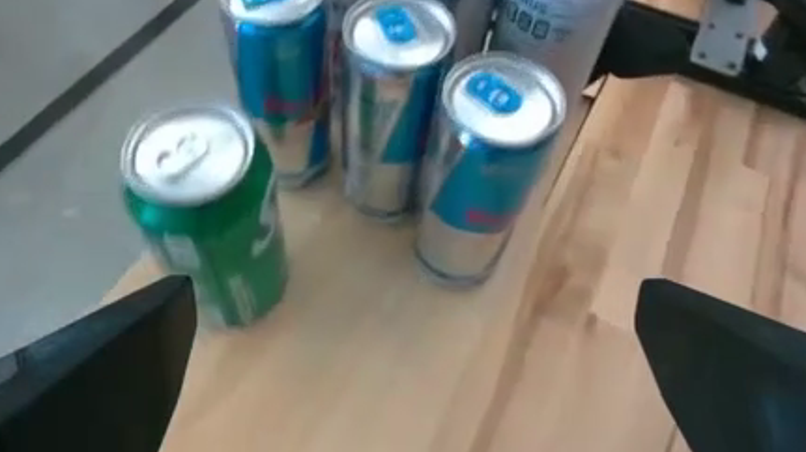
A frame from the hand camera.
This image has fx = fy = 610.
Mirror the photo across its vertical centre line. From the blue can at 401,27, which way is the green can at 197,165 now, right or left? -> right
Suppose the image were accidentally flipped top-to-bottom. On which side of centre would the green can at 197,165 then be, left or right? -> left
